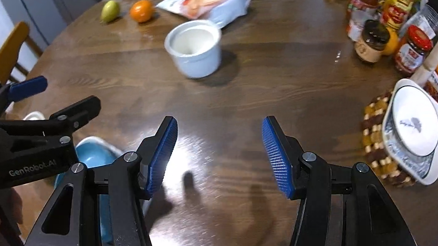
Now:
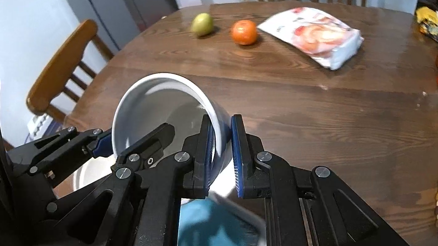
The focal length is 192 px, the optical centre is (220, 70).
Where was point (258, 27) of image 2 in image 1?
[157, 5]
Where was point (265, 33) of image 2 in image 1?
[161, 10]
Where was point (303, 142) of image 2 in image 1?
[183, 94]
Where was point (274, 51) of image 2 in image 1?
[169, 23]
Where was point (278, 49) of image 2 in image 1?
[172, 20]
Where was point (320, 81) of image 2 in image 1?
hidden
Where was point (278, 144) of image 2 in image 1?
[160, 97]
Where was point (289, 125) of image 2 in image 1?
[171, 80]
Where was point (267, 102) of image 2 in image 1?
[153, 64]
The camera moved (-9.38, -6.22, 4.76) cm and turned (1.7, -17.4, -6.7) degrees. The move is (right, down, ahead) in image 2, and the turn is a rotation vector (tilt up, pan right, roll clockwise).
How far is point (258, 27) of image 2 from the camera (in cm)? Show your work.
Match in image 1: (157, 5)
Lens distortion: too large to triangulate
Depth: about 45.4 cm
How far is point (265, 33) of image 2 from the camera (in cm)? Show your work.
Match in image 1: (161, 10)
Lens distortion: too large to triangulate
Depth: about 45.3 cm
